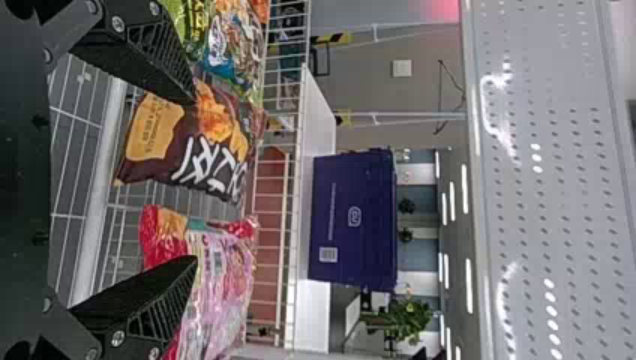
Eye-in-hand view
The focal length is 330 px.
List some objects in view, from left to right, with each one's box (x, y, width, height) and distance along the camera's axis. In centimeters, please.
- colorful snack bag: [116, 80, 150, 122], 33.3 cm
- colorful snack bag: [140, 206, 118, 154], 32.6 cm
- colorful snack bag: [202, 0, 64, 102], 41.8 cm
- blue plastic crate: [309, 150, 89, 141], 123.6 cm
- green potted plant: [362, 297, 72, 48], 794.0 cm
- perforated metal panel: [462, 0, 174, 360], 42.8 cm

